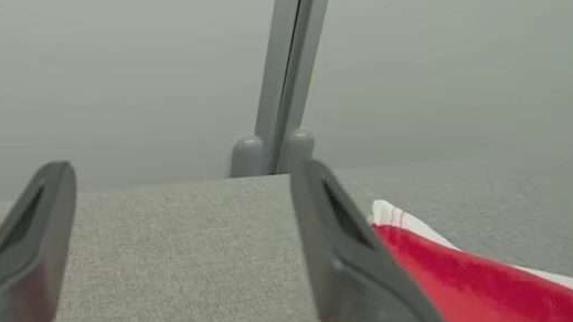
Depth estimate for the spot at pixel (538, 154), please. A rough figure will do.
19 in
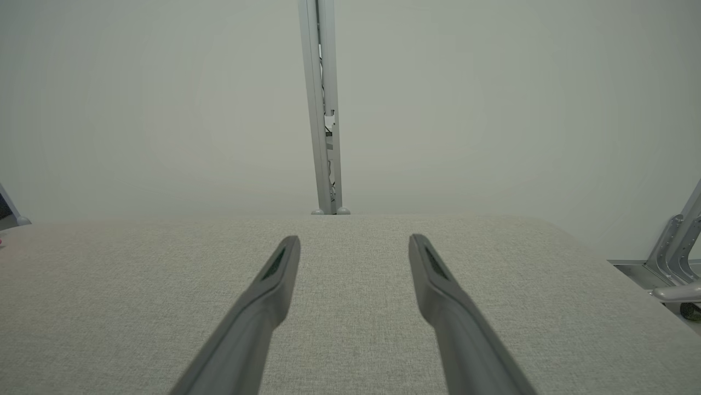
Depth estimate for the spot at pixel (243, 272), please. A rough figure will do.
12 in
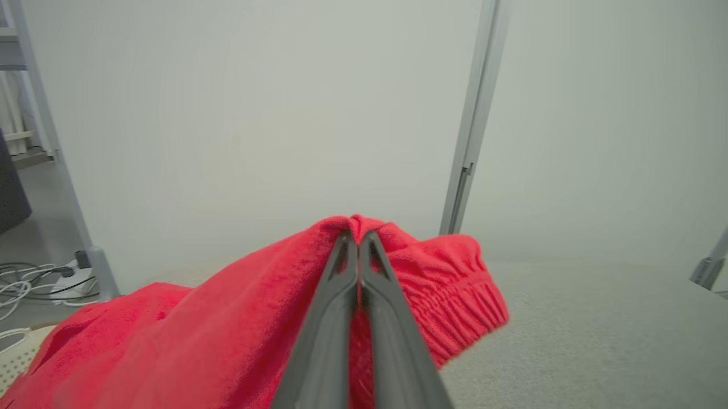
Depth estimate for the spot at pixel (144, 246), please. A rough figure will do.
29 in
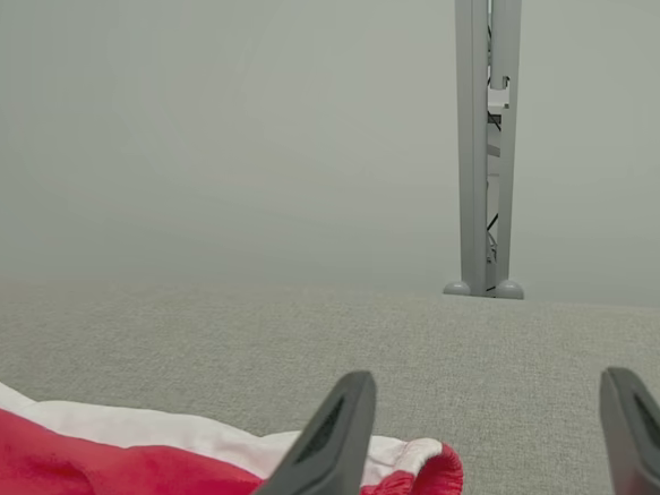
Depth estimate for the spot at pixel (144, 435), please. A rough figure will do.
12 in
